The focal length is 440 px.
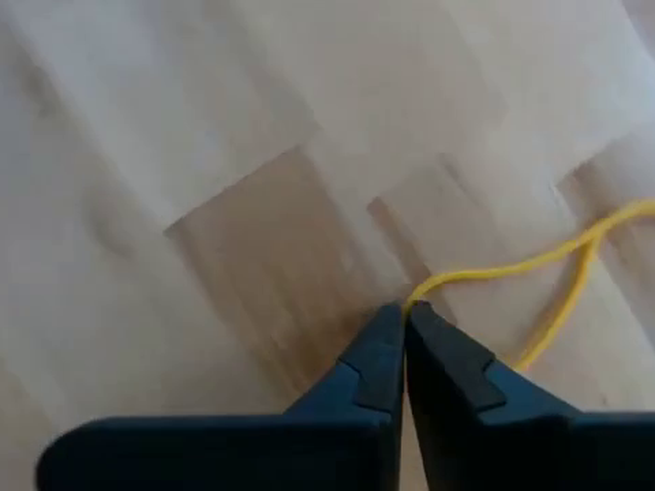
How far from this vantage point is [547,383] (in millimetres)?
113

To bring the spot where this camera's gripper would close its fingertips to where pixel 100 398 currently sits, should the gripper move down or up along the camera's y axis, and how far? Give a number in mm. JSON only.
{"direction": "down", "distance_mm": 17}

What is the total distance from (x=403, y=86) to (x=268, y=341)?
7.2cm

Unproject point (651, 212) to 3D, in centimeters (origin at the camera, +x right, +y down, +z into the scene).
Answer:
(9.0, -0.9, 11.4)

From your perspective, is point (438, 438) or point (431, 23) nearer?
point (438, 438)

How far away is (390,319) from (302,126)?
0.170ft

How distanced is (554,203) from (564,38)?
4.4cm

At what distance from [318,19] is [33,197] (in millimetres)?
78

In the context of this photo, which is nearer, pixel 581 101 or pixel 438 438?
pixel 438 438

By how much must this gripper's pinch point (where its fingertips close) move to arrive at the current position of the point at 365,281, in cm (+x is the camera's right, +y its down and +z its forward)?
(-1.1, -0.9, 0.2)

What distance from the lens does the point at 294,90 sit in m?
0.109

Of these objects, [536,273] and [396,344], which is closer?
[396,344]

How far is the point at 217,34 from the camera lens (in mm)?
107

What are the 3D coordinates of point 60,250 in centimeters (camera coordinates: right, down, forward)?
(-6.1, 0.1, 10.6)

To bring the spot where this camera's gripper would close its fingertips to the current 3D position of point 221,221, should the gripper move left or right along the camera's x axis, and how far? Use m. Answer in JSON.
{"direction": "left", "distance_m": 0.045}

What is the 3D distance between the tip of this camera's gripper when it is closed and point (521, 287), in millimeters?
32

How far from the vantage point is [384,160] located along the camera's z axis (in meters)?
0.110

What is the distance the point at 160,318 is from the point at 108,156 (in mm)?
40

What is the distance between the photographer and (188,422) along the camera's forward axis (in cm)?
3.5

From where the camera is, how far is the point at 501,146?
0.111 meters

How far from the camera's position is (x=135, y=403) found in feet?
0.354

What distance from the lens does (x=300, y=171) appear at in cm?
10.9

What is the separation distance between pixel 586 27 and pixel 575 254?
6.1cm

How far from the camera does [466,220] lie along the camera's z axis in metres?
0.111

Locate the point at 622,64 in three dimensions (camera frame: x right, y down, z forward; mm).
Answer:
(80, -49, 113)
